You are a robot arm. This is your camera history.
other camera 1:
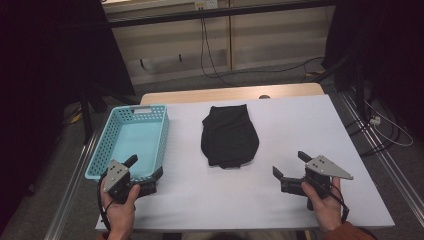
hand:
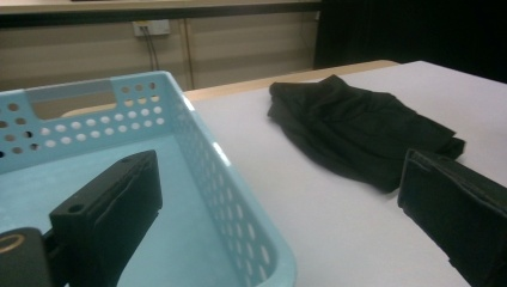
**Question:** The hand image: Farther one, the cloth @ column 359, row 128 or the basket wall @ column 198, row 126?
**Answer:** The cloth

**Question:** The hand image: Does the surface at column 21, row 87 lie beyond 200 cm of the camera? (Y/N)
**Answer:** N

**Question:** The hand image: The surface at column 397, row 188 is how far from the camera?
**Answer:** Approx. 25.5 cm

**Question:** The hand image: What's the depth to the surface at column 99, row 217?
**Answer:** Approx. 6.3 cm

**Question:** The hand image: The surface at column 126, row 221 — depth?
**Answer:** Approx. 7.5 cm

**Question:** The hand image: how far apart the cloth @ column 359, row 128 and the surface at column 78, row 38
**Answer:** Approx. 134.4 cm

